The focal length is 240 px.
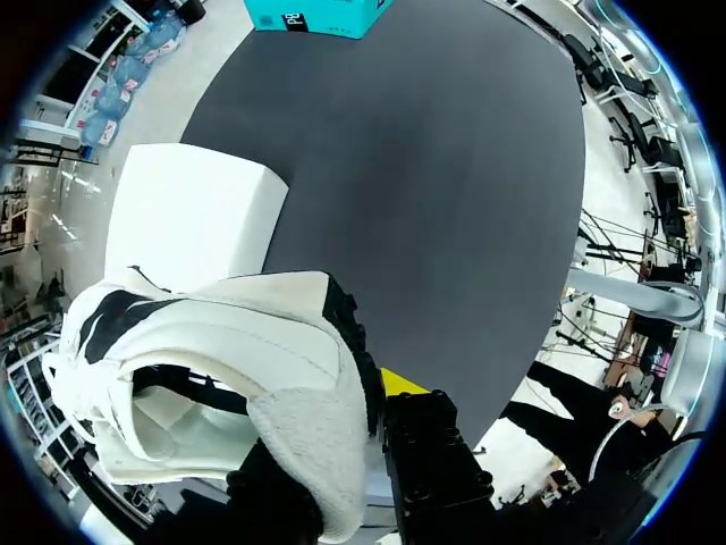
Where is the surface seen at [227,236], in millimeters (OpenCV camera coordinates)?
(-168, -52, 265)

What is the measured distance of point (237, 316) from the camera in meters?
0.078

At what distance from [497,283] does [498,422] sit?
5.625 ft

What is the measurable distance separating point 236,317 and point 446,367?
0.481 meters

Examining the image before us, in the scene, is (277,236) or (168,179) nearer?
(168,179)

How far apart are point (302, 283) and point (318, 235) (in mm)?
302

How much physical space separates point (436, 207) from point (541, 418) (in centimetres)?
128.5

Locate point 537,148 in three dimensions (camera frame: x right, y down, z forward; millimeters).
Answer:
(424, -313, 396)

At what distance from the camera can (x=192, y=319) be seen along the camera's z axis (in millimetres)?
72

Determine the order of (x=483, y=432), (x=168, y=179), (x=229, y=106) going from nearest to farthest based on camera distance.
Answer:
(x=168, y=179), (x=229, y=106), (x=483, y=432)

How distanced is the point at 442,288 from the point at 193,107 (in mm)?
684

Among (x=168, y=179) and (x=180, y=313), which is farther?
(x=168, y=179)

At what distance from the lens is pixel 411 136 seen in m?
0.387

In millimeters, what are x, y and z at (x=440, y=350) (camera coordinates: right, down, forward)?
(163, 147, 456)

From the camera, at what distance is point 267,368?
0.067m

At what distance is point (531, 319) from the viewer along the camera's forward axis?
461mm

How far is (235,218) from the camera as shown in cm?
26.2

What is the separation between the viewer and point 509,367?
47.9 cm

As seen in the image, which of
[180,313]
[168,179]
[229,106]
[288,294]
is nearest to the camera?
[180,313]

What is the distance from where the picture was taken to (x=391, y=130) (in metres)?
0.383

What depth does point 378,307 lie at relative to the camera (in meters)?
0.434

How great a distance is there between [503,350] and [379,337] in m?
0.301

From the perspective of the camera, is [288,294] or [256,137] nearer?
[288,294]
